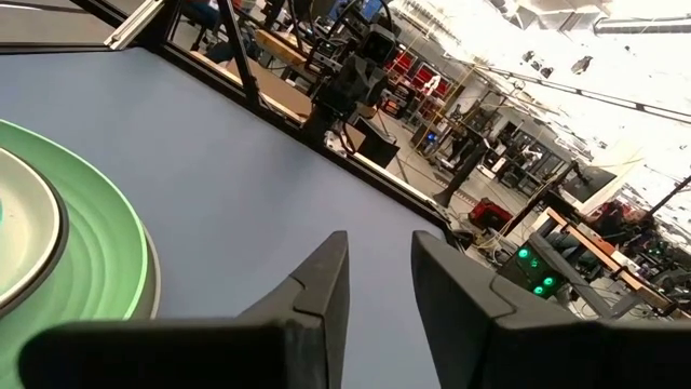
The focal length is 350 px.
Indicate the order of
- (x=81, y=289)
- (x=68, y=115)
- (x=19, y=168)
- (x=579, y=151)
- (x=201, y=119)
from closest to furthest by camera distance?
(x=81, y=289) < (x=19, y=168) < (x=68, y=115) < (x=201, y=119) < (x=579, y=151)

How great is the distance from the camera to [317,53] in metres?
0.541

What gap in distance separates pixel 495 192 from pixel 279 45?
404.8 cm

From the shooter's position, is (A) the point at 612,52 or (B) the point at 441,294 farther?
(A) the point at 612,52

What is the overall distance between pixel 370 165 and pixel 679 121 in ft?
15.174

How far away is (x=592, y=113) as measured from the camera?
451.9 centimetres

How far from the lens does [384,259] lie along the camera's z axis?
0.518 metres

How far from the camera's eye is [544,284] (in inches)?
130.32

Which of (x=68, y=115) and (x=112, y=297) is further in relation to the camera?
(x=68, y=115)

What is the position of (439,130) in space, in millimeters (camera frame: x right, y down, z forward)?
(1412, -948, 5106)

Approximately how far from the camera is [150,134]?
0.427 metres

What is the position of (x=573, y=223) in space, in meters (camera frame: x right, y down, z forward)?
(2.259, 0.272, 3.406)

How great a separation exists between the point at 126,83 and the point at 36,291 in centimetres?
41.2

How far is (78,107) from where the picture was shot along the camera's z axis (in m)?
0.387

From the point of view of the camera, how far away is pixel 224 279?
30.6 cm

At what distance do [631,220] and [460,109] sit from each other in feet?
8.297

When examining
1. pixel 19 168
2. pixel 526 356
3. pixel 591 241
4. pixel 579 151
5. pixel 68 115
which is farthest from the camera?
pixel 579 151

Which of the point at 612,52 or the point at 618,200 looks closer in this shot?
the point at 618,200

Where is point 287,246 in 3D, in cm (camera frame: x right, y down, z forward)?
(-6.3, 5.9, 40.1)

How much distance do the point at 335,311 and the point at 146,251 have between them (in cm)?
22.1

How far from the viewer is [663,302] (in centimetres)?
273.0

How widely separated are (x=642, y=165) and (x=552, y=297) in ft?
5.462

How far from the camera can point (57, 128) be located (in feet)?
1.120
